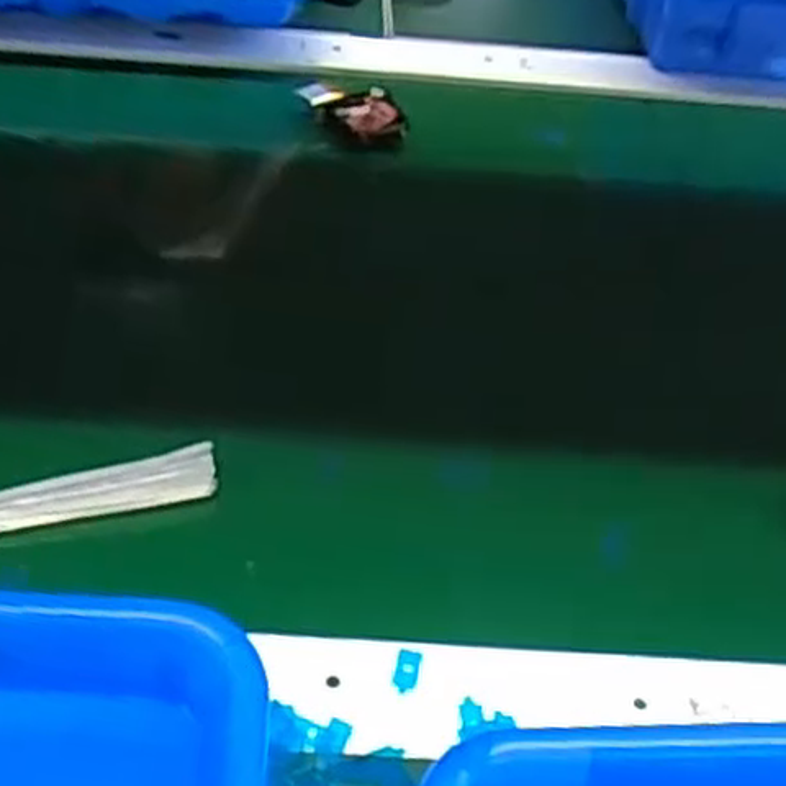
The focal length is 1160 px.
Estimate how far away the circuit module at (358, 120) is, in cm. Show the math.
Edge pixels: (309, 109), (407, 117)
True size ≈ 5.4 cm
Apparent size = √((407 − 309)² + (117 − 109)²) = 98 px
Distance from the camera = focal length × true size ÷ apparent size = 1160 × 5.4 ÷ 98 = 63.9 cm
